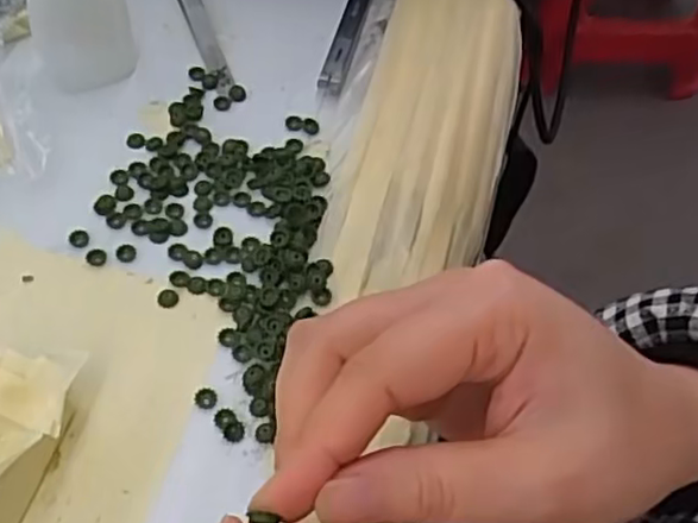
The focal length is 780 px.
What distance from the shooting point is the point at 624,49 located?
1.489m

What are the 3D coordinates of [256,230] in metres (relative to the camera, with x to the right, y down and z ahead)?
(-0.041, -0.012, 0.331)

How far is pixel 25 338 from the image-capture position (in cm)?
28.8

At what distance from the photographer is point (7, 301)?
0.298 m

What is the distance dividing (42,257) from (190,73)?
12.5 cm

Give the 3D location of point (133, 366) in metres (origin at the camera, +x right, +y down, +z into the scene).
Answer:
(-0.083, 0.041, 0.288)

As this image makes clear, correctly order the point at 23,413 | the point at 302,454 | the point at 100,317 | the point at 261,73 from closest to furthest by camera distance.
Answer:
the point at 302,454 → the point at 23,413 → the point at 100,317 → the point at 261,73

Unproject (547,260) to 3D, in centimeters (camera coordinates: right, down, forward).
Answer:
(37.2, 0.6, 154.0)

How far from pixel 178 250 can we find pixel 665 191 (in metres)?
1.445

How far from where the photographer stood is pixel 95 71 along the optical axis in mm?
368

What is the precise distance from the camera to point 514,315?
0.648 ft

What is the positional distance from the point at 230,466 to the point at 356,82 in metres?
0.203

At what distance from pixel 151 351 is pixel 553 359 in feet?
0.524

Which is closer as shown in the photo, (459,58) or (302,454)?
(302,454)

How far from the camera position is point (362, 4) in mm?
425

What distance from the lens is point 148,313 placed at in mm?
304

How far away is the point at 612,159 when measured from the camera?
1552mm

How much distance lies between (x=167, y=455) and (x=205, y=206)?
0.116m

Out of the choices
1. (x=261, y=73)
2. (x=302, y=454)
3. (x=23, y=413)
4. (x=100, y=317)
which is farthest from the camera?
(x=261, y=73)

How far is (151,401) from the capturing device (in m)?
0.281

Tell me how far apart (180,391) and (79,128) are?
13.8 cm
